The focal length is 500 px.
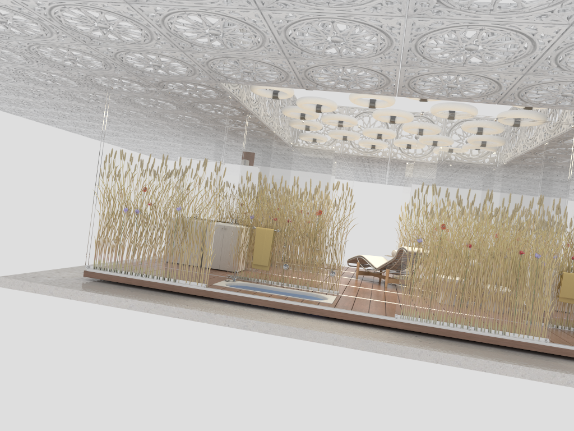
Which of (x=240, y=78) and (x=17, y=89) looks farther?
(x=17, y=89)

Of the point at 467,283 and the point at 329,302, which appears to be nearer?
the point at 467,283

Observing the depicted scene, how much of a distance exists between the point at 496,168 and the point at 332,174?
245 centimetres

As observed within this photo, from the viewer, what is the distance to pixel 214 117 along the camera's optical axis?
22.0 ft

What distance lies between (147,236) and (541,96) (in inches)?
205

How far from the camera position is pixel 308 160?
770 centimetres

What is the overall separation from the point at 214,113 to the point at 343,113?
21.6ft

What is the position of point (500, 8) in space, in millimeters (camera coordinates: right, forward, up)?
(1558, 3621, 1505)

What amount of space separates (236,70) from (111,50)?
1504mm

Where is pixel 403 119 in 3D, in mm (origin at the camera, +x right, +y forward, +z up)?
(2066, 8829, 1707)

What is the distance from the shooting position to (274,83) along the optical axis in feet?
21.3

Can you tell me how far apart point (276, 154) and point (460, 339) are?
3779 millimetres

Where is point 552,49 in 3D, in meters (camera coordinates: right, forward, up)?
(2.26, 4.22, 1.41)

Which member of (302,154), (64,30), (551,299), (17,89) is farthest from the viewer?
(17,89)

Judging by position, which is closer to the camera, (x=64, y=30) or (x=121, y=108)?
(x=64, y=30)

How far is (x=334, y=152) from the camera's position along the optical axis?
763 cm

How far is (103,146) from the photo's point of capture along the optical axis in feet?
22.9

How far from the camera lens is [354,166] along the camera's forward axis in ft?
24.8

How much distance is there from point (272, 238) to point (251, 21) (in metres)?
3.85

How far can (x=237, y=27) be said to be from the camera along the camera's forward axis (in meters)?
4.67

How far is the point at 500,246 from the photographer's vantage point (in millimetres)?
5980

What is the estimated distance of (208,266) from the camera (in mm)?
6675

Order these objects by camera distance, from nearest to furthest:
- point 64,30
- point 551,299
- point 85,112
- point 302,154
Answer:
1. point 64,30
2. point 551,299
3. point 302,154
4. point 85,112
